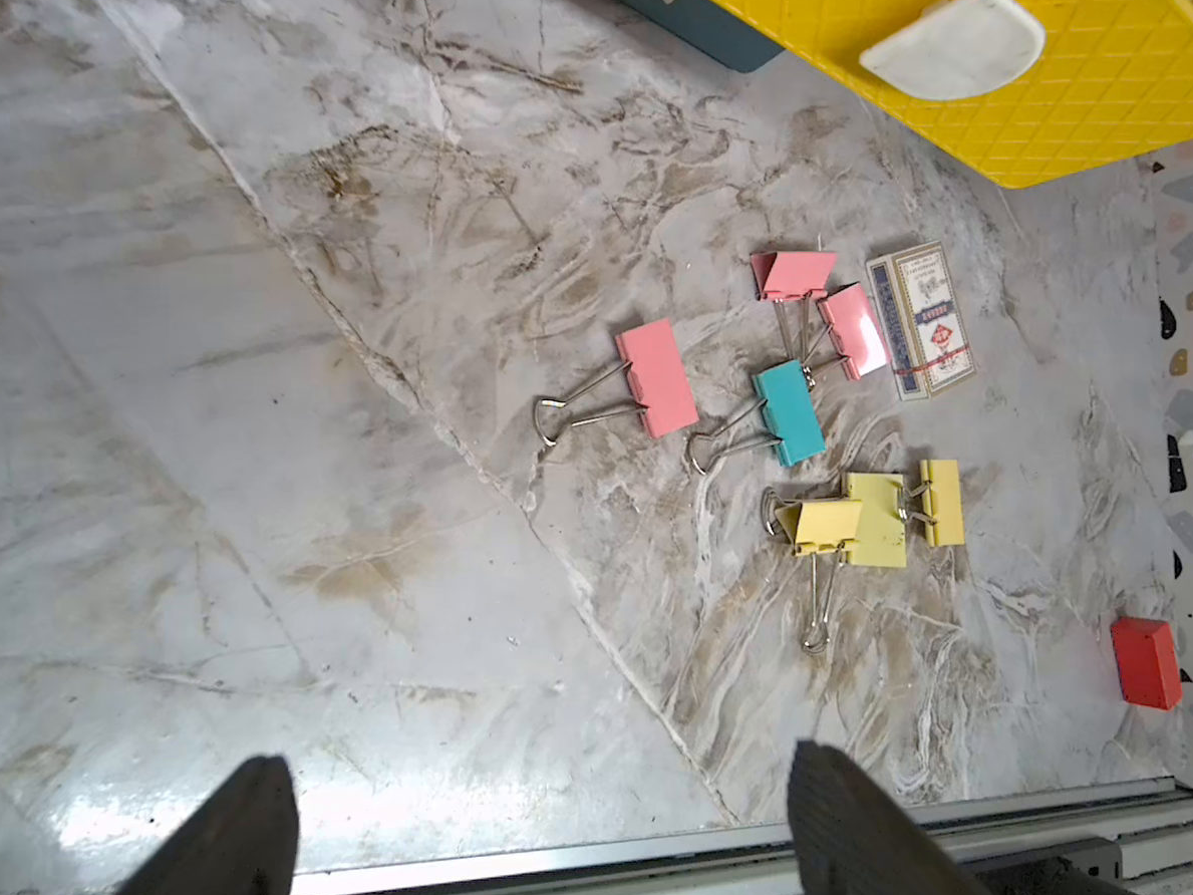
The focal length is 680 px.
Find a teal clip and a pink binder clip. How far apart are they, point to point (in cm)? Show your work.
Teal clip: pixel (780, 384), depth: about 36.6 cm
Pink binder clip: pixel (659, 380), depth: about 32.3 cm
Gap in the image plane: about 7.3 cm
Depth gap = 36.6 - 32.3 = 4.3 cm
Total distance = sqrt(gap in the image plane^2 + depth gap^2) = sqrt(7.3^2 + 4.3^2) = 8.5 cm
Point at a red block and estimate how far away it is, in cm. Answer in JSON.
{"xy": [1141, 639], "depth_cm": 52.9}
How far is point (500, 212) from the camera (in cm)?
30.7
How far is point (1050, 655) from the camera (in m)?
0.496
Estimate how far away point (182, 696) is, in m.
0.229
